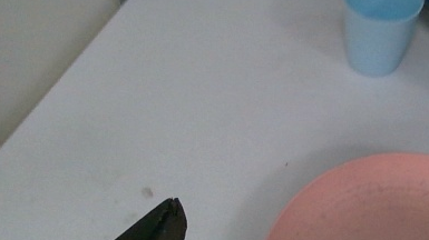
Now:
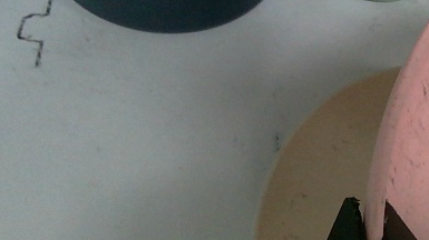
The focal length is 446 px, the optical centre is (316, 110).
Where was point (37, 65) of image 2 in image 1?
out of view
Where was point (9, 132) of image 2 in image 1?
out of view
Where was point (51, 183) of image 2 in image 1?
out of view
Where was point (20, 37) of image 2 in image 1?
out of view
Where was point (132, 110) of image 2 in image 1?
out of view
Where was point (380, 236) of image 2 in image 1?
on the gripper
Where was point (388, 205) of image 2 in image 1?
on the gripper
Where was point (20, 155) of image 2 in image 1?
out of view
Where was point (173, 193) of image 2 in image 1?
out of view
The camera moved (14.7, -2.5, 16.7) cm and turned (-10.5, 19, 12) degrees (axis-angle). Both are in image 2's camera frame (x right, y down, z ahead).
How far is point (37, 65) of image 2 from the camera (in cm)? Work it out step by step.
Match in image 1: out of view, so can't triangulate
Estimated depth ≈ 25.9 cm
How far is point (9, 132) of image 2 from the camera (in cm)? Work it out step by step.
Match in image 1: out of view, so can't triangulate
Estimated depth ≈ 23.5 cm
